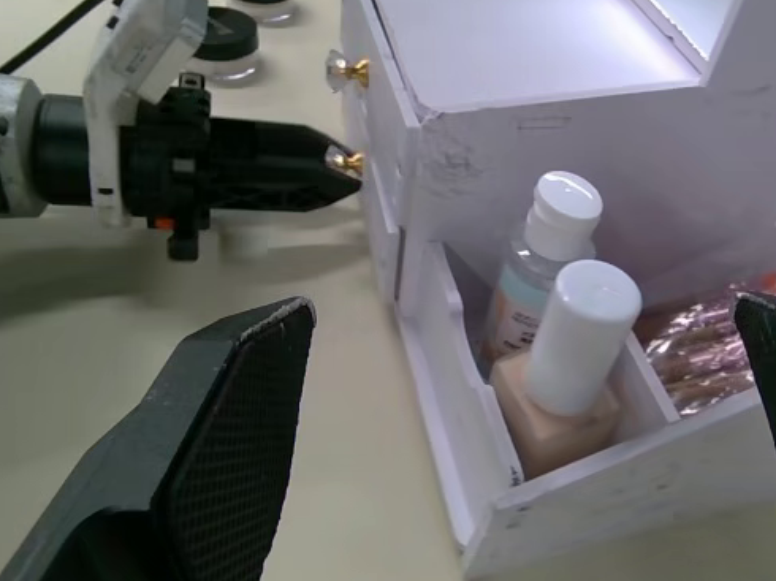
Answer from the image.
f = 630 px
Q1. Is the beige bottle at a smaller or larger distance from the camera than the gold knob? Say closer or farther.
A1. Closer

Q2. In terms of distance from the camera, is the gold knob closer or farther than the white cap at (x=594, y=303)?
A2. Farther

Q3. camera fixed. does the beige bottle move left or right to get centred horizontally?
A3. Left

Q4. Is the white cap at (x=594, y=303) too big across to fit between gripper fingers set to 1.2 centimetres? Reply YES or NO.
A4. YES

